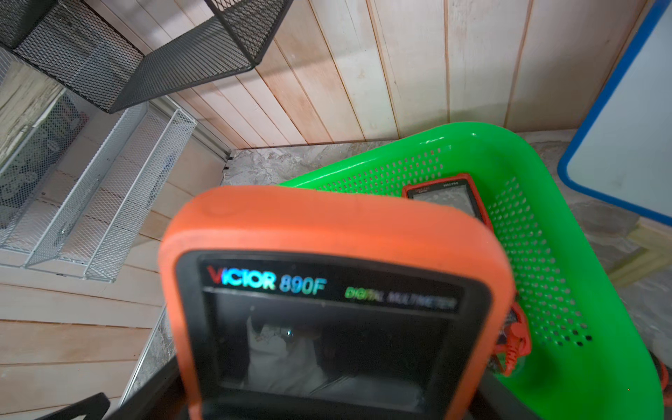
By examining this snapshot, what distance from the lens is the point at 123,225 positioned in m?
0.415

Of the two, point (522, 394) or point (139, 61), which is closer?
point (522, 394)

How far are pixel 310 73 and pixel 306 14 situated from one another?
0.083 m

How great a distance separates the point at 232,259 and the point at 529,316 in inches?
11.09

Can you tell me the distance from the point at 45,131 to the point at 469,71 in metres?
0.569

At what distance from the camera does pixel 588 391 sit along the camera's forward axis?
0.166 metres

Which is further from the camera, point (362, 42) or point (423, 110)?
point (423, 110)

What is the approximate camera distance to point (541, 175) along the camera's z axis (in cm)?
20.0

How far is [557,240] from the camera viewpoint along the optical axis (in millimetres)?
185

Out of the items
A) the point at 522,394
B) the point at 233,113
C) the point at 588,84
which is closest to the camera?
the point at 522,394

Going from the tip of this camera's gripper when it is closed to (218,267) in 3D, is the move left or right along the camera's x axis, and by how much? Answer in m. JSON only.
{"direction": "left", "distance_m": 0.022}

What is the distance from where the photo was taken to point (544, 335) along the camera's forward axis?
201 mm

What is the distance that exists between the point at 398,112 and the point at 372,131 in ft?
0.212

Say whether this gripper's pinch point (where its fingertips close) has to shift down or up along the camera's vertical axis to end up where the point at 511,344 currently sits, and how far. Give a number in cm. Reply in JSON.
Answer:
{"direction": "down", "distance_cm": 5.0}

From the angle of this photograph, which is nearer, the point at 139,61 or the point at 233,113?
the point at 139,61

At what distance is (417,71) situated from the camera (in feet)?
1.029

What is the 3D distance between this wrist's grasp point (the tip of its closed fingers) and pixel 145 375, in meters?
0.576

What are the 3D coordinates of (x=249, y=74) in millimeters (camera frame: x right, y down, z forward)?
(-131, -218, 415)

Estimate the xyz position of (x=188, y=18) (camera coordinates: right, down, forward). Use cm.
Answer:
(-19.3, -25.3, 33.7)

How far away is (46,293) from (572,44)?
79.7 centimetres

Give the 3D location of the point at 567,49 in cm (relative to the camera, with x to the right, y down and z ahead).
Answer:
(24.6, -14.8, 23.6)

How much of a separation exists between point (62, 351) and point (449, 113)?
768 mm

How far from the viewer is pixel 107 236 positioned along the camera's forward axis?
39.3 cm

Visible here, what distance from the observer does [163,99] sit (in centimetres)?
49.8

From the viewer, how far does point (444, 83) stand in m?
0.313

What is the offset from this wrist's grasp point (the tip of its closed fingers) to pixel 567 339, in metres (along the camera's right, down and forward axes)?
(0.189, 0.045, 0.087)

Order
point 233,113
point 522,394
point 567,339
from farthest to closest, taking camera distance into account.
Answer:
point 233,113 > point 522,394 > point 567,339
